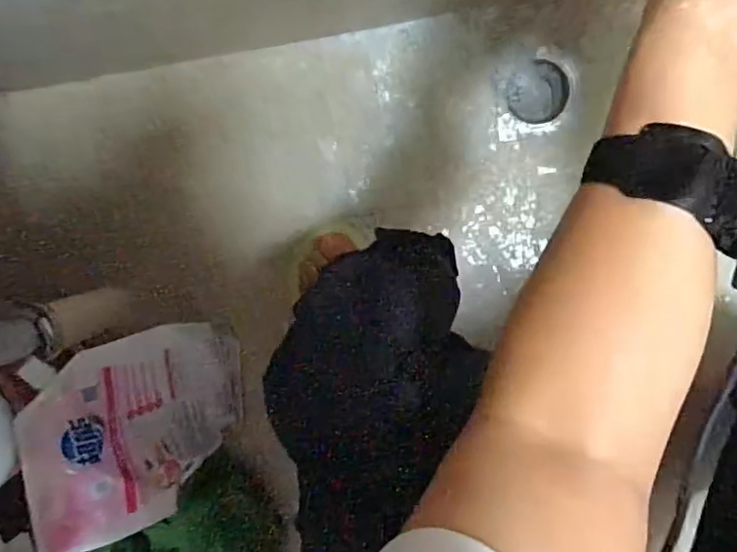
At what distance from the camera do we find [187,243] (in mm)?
700

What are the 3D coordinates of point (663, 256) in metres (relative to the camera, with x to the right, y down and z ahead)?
(0.131, -0.009, 0.256)

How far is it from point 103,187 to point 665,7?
541 millimetres

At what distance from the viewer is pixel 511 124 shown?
669 millimetres

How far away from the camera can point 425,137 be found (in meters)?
0.680

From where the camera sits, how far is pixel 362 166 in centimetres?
68.7

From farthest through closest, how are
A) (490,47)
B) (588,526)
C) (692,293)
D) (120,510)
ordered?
(490,47) > (120,510) > (692,293) > (588,526)

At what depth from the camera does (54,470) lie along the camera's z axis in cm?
53.6

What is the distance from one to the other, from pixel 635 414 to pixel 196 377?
534mm

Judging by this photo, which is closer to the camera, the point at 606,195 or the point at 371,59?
the point at 606,195

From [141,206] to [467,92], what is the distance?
1.285 feet

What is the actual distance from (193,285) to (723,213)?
587 mm

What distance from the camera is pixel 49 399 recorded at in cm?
52.5

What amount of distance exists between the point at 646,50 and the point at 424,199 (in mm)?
420

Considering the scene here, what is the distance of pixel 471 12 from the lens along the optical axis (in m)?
0.637

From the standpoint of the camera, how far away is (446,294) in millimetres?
486

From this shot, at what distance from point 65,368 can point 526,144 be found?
536mm

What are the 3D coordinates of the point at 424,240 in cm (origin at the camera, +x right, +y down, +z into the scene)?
(4.7, -3.0, 49.3)

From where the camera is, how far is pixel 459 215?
685 mm

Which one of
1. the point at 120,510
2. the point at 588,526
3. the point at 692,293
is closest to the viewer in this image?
the point at 588,526

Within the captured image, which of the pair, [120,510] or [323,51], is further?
[323,51]

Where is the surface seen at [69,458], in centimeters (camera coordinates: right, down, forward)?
(-27.8, 17.1, 54.5)

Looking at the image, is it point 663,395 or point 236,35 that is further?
point 236,35
